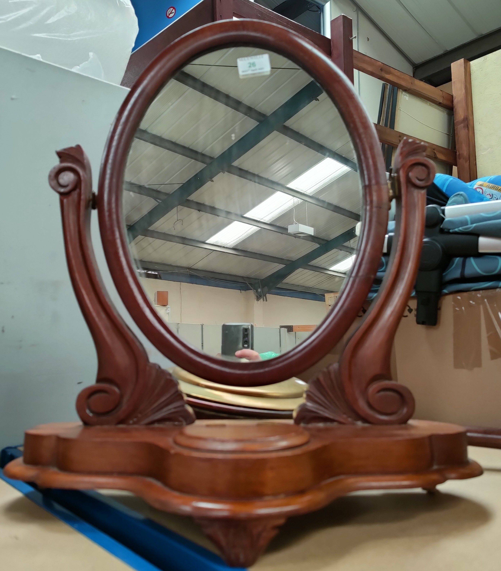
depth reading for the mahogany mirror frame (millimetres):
943
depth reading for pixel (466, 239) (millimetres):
1160
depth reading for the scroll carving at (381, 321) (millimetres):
905
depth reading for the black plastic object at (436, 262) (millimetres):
1172
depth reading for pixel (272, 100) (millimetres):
1034
